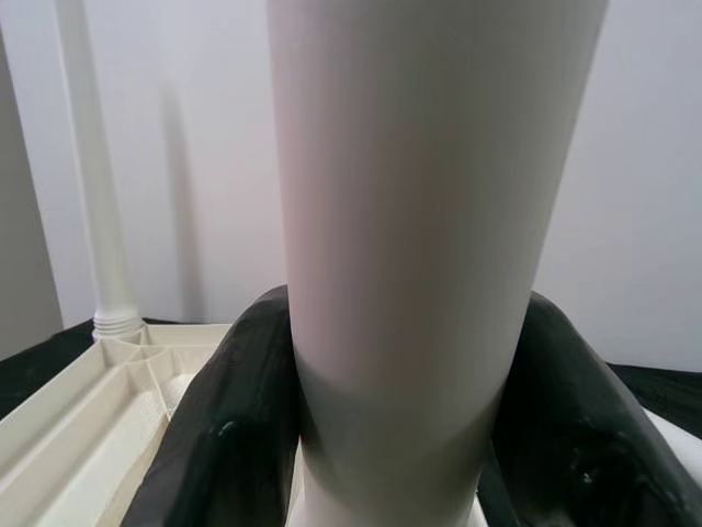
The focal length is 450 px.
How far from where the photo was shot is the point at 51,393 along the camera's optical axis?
0.359m

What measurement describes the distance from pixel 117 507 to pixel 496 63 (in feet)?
0.994

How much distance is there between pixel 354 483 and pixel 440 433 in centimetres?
1.8

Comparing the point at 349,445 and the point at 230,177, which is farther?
the point at 230,177

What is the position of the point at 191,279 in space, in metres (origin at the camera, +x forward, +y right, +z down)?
(0.543, -0.195, 0.030)

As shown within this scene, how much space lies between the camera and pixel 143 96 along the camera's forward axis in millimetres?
490

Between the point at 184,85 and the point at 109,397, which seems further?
the point at 184,85

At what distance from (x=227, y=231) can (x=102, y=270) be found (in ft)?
0.447

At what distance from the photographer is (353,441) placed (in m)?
0.065

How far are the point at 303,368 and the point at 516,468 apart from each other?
35 millimetres

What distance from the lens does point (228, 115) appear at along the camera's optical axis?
473 mm

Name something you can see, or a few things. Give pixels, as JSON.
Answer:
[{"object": "upright leg", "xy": [422, 220]}]

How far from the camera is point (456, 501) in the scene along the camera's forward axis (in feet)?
0.239

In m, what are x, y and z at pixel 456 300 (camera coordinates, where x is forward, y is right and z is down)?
(0.054, 0.013, 0.006)

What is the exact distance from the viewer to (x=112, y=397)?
37.3 centimetres

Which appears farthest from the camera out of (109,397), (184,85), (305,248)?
(184,85)

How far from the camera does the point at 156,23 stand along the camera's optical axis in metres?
0.461

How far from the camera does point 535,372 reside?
0.203ft
